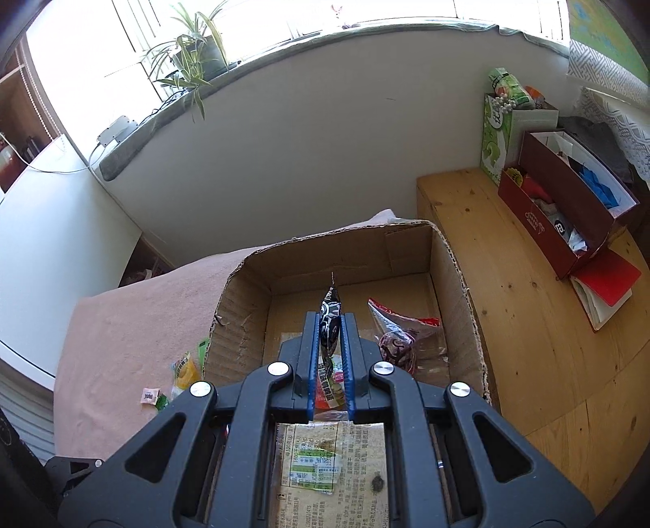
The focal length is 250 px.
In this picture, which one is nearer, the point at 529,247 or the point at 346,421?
the point at 346,421

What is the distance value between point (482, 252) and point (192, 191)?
790 mm

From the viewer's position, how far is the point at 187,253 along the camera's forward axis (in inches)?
34.20

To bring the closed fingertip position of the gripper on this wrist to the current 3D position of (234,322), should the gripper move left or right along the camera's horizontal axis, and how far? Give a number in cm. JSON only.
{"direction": "left", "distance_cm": 7.8}

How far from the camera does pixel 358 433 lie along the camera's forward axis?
0.383 feet

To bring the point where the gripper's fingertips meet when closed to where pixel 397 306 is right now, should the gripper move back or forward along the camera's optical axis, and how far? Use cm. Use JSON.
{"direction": "forward", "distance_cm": 7.0}

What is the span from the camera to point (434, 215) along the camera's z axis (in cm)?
59.9

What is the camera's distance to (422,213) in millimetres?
709

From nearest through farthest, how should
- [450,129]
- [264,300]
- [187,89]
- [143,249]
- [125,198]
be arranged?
1. [264,300]
2. [187,89]
3. [450,129]
4. [125,198]
5. [143,249]

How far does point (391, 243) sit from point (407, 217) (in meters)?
0.66

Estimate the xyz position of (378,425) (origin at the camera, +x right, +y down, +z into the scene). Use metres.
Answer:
(0.029, 0.097, 0.117)

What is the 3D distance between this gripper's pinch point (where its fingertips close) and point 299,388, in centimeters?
5.9

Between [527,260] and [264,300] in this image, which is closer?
[264,300]

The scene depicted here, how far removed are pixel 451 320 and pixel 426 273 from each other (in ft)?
0.20

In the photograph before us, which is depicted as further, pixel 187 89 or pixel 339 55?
pixel 187 89

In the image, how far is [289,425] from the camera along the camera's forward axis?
13.5 cm

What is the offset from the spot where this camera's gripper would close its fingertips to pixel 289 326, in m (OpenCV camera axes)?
(-0.035, 0.027, 0.090)

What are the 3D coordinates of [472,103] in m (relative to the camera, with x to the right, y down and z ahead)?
(0.378, -0.398, 0.478)

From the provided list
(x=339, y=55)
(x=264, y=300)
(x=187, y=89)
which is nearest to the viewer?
(x=264, y=300)

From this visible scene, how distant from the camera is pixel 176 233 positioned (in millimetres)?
780

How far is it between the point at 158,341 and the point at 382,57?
665 mm

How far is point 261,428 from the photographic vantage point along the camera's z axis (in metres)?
0.05

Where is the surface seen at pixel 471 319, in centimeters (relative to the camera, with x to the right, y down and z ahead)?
(7.8, 3.4, 11.7)

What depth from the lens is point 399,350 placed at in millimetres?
145

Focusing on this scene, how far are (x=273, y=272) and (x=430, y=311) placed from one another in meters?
0.14

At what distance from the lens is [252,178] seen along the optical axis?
646 millimetres

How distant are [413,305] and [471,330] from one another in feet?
0.26
